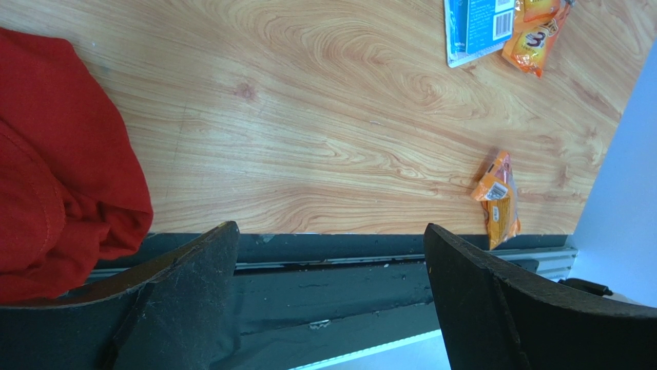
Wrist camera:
**Question:** Placing a thin print of this photo face up on a lightbox and looking down, which side would the red cloth at [76, 214] appear on: right or left?
**Answer:** Left.

**Question:** Suppose the orange bag at [496, 191] gets bumped leftward in the photo. Does that move it toward the centre?
**Answer:** Yes.

